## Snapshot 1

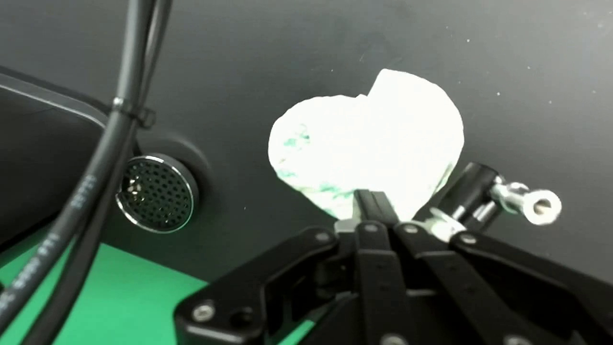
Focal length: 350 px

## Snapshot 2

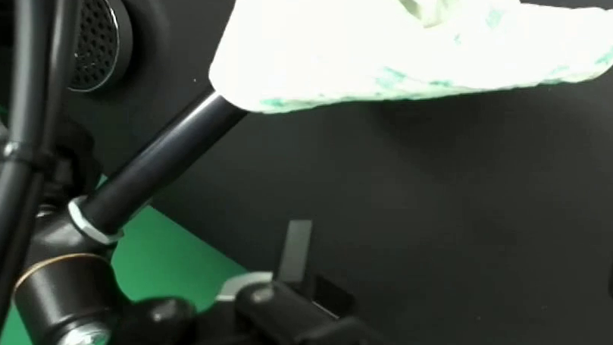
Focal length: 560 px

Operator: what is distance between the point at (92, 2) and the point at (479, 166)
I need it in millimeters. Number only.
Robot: 318
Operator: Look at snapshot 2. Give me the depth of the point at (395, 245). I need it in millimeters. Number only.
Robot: 424
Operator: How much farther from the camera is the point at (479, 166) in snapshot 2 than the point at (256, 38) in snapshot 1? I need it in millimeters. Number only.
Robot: 51
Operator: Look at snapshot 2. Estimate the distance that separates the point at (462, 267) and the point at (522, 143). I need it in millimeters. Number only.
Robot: 103
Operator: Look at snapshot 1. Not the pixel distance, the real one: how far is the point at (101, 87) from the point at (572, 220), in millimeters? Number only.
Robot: 507
